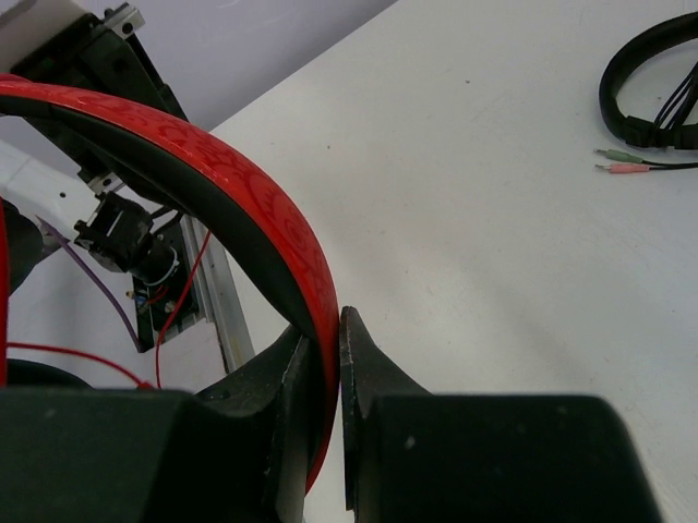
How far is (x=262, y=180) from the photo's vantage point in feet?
0.368

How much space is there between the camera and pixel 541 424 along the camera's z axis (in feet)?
0.108

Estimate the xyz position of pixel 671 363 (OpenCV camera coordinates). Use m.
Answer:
(0.254, 0.075, 0.333)

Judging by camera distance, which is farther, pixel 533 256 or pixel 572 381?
pixel 533 256

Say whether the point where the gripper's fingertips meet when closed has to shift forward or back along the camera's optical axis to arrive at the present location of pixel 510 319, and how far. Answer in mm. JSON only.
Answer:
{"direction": "forward", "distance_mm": 253}

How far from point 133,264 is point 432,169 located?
415 millimetres

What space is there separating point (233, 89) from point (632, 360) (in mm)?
770

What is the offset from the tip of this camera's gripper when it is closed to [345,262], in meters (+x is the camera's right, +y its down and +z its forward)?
(0.001, -0.024, 0.370)

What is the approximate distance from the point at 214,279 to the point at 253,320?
10.9cm

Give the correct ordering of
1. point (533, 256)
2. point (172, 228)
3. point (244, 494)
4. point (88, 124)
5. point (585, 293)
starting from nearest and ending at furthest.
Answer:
point (244, 494) < point (88, 124) < point (585, 293) < point (533, 256) < point (172, 228)

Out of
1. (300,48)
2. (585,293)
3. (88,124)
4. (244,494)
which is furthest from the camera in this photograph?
(300,48)

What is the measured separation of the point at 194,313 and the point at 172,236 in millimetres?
160

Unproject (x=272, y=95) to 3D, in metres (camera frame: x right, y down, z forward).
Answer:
(-0.143, -0.321, 0.790)

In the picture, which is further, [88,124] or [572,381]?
[572,381]

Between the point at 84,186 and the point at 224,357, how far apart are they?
0.886ft

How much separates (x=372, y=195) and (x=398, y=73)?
9.55 inches

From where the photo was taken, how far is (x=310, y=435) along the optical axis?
0.115m

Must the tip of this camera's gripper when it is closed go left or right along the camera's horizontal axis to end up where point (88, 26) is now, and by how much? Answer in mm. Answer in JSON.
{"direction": "left", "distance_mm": 126}

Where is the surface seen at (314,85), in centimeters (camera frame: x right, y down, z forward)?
(-6.1, -32.1, 74.8)

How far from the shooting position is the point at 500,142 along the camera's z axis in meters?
0.515

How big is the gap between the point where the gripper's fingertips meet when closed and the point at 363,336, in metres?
0.030

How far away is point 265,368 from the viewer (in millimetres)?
92

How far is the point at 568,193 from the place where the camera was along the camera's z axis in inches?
17.46

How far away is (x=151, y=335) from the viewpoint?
592mm

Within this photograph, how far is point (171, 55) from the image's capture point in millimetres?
728

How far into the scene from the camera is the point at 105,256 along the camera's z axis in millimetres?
535

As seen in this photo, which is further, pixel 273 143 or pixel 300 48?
pixel 300 48
